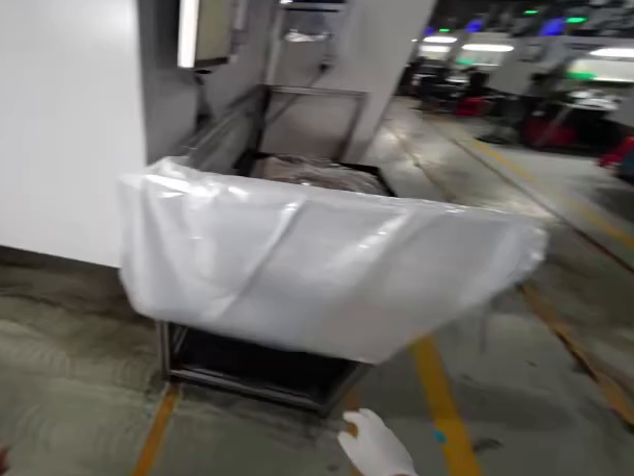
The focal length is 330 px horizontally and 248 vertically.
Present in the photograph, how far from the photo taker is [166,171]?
1.773ft

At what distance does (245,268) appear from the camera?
0.686 m

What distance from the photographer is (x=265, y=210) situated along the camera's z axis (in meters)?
0.595

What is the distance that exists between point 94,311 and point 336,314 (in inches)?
50.41

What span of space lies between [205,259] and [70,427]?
1.128 m

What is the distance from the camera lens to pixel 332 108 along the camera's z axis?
1.904m

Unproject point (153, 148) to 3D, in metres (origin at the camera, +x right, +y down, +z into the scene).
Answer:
(-0.344, -0.250, 0.609)

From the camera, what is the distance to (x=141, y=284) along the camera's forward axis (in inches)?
29.72

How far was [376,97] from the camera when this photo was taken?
1.874 metres

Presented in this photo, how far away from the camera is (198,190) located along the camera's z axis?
1.806 ft

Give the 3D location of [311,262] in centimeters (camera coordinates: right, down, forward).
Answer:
(-1.7, 6.2, 68.8)

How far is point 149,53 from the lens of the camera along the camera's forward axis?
1.511 feet

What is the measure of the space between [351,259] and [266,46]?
1794 millimetres

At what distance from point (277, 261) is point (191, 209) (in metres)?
0.222

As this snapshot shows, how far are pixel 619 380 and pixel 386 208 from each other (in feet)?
6.579

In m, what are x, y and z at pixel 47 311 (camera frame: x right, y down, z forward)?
(-1.239, 0.483, 1.327)

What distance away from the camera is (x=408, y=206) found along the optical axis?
2.088 feet
